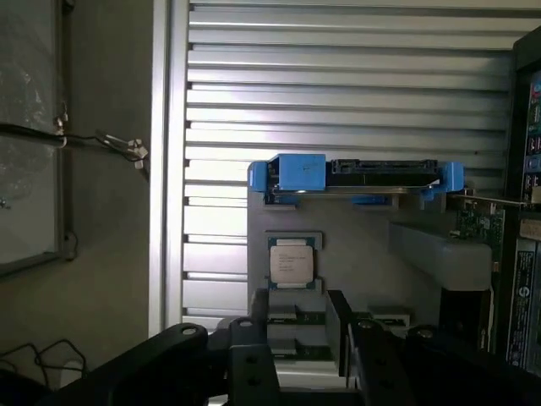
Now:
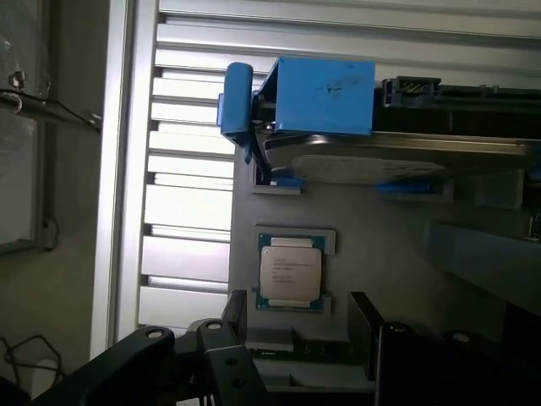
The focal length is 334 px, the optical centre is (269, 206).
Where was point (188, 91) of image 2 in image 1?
[211, 137]
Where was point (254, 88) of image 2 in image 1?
[259, 132]
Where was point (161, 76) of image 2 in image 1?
[190, 127]
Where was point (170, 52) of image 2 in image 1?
[197, 110]
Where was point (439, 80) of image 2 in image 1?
[357, 160]
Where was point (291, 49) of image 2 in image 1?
[284, 103]
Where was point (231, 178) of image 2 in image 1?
[245, 198]
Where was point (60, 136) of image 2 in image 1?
[75, 155]
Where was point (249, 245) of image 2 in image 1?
[261, 246]
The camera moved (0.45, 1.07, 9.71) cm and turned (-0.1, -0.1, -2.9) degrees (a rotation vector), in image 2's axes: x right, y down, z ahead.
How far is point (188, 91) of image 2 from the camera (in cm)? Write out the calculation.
Same point in image 1: (211, 137)
Lens distortion: small
With the camera's turn undone = (211, 137) rotated by (0.1, 0.1, 2.9) degrees = (215, 134)
Disparity in y = 134 - 91 = 43 px
Pixels from centre = 134 - 206 = -72 px
Depth = (focal length * move down - pixels from centre * move ahead) / disparity = (334 * 1.07 - (-72) * 9.71) / 43 = (357.38 - (-699.12)) / 43 = 1056.5 / 43 = 24.6 cm
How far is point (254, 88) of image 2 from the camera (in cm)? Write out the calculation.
Same point in image 1: (259, 132)
Lens distortion: small
With the camera's turn undone = (259, 132) rotated by (0.1, 0.1, 2.9) degrees = (263, 131)
Disparity in y = 131 - 88 = 43 px
Pixels from centre = 131 - 206 = -75 px
Depth = (focal length * move down - pixels from centre * move ahead) / disparity = (334 * 1.07 - (-75) * 9.71) / 43 = (357.38 - (-728.25)) / 43 = 1085.63 / 43 = 25.2 cm
